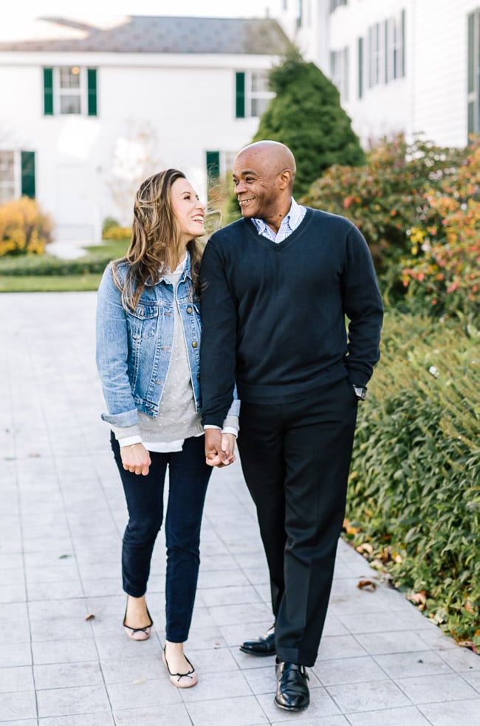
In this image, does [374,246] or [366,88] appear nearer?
[374,246]

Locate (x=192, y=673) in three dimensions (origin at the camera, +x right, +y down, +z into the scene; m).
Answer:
(-0.18, 1.15, 3.71)

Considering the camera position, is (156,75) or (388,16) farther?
(156,75)

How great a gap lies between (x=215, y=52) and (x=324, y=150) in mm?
20278

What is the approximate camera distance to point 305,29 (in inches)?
1007

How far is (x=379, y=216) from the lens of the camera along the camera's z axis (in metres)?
8.47

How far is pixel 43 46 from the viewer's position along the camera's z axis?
29078mm

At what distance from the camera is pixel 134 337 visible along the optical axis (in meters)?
3.56

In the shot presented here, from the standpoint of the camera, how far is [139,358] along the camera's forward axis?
3566 mm

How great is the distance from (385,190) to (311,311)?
5.46 metres

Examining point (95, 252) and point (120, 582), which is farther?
point (95, 252)

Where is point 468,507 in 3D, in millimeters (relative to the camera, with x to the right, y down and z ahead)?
(895, 568, 3932)

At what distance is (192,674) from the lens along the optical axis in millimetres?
3703

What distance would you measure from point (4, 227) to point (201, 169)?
28.4ft

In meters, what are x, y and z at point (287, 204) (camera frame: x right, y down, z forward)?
(0.17, -0.56, 3.52)

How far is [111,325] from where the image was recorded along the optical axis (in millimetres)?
3500

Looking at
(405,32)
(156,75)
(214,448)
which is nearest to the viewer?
(214,448)

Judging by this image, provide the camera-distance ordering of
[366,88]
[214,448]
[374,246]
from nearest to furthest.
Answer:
[214,448] → [374,246] → [366,88]

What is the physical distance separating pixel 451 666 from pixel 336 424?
111 centimetres

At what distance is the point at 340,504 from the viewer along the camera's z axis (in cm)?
362

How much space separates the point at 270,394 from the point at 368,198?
18.0 ft

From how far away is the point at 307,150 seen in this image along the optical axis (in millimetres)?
10859

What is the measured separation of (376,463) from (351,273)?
1.67m
